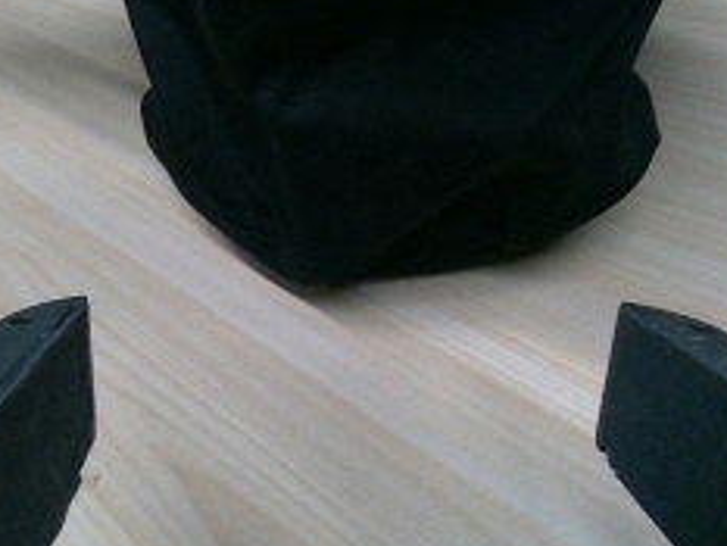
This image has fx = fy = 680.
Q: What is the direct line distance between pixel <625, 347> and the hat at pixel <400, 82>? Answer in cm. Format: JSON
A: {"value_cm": 7.9}
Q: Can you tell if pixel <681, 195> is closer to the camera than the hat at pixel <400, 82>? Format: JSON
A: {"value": false}
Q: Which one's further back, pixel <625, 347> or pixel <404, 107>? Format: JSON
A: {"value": "pixel <404, 107>"}
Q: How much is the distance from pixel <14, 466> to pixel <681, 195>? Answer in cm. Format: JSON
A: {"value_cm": 21.0}
